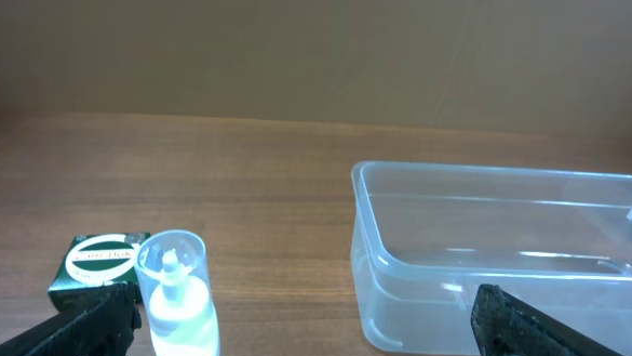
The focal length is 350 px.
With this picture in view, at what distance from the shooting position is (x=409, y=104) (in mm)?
617

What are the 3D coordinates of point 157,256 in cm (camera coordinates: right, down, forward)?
(-7.2, 3.6, 15.6)

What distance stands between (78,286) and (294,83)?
0.425 meters

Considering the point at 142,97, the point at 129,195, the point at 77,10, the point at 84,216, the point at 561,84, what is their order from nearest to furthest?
the point at 84,216 < the point at 129,195 < the point at 77,10 < the point at 142,97 < the point at 561,84

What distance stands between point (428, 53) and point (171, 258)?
1.767 feet

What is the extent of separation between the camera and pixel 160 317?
0.493ft

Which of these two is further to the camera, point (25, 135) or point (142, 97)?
point (142, 97)

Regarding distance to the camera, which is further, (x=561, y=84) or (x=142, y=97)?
(x=561, y=84)

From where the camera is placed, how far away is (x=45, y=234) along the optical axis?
13.29 inches

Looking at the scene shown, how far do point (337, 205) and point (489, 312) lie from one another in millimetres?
334

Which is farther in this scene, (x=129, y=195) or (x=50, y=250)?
(x=129, y=195)

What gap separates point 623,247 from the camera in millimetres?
371

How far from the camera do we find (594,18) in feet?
1.832

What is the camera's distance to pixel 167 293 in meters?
0.148

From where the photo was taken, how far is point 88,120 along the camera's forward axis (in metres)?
0.553

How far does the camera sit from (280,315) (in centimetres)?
28.5

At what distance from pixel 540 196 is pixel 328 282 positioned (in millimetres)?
224

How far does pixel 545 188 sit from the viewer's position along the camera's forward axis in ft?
1.121

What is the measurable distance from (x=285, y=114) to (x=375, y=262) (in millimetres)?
422

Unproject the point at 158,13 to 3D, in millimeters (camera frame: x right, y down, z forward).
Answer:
(-233, -242, 507)

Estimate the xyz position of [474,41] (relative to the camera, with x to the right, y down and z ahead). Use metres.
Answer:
(0.254, -0.218, 0.564)

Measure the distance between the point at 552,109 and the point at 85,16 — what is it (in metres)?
0.789

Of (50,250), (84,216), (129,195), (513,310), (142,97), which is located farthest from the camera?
(142,97)
